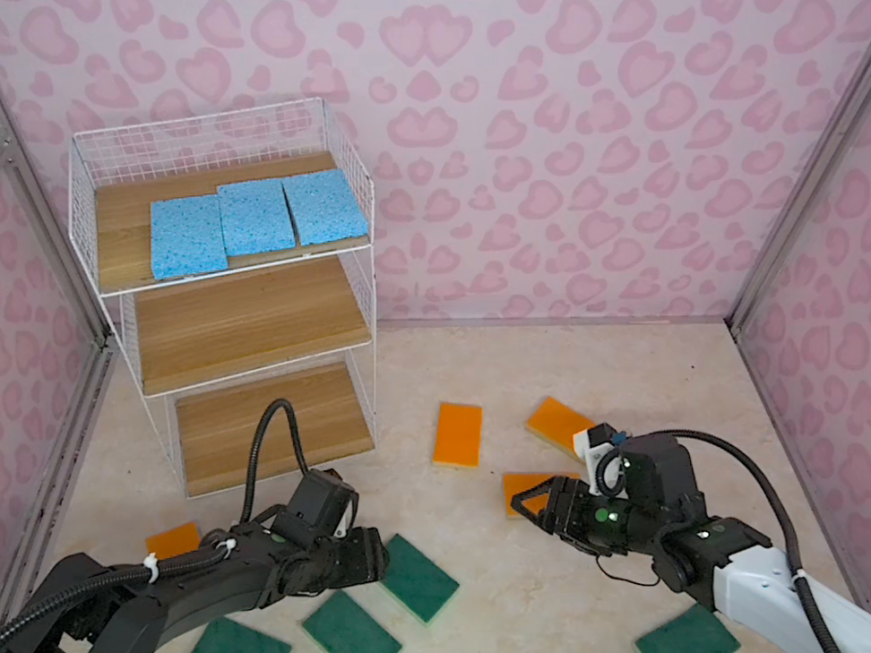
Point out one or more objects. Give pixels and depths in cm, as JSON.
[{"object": "orange sponge", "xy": [535, 503], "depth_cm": 81.5}, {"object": "white wire three-tier shelf", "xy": [235, 248], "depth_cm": 71.8}, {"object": "orange sponge", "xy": [553, 419], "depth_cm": 108.6}, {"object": "orange sponge near shelf", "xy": [458, 428], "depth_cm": 107.3}]
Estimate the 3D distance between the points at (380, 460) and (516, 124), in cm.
54.3
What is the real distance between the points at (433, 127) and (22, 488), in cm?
83.4
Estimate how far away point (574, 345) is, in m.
1.208
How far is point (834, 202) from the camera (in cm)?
101.9
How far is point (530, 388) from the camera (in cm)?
114.1
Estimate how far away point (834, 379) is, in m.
1.022
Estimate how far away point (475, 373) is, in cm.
115.8
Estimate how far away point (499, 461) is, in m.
1.044
